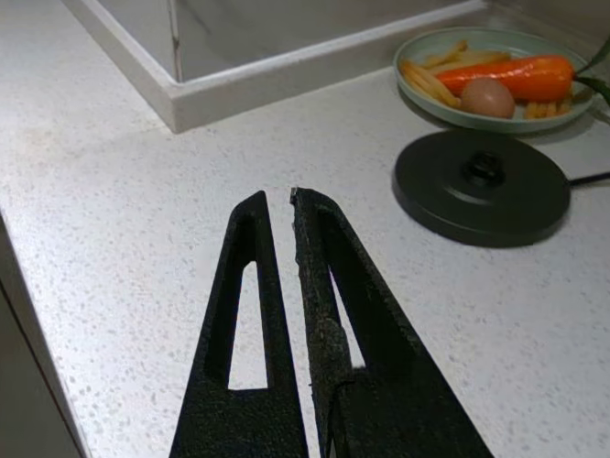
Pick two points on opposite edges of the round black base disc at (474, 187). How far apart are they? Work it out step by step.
True size: about 13.3 cm
Endpoints: (394, 174), (569, 203)
Size in pixels = sqrt((569 - 394)^2 + (203 - 174)^2) = 177 px
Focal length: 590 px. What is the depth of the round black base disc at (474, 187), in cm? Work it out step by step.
Distance from the camera = focal length * true size / size in pixels = 590 * 13.3 / 177 = 44.3 cm
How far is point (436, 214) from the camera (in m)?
0.445
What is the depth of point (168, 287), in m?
0.423
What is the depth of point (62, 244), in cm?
46.3
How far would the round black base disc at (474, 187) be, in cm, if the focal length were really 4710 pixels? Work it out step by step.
Distance from the camera = focal length * true size / size in pixels = 4710 * 13.3 / 177 = 353.9 cm
